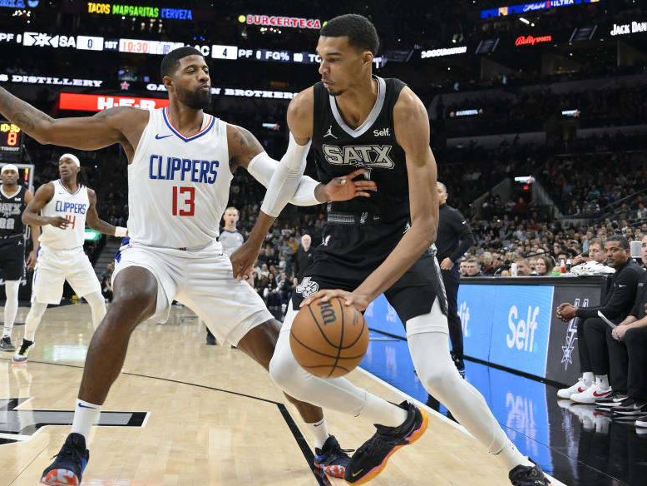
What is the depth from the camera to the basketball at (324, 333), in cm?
251.2
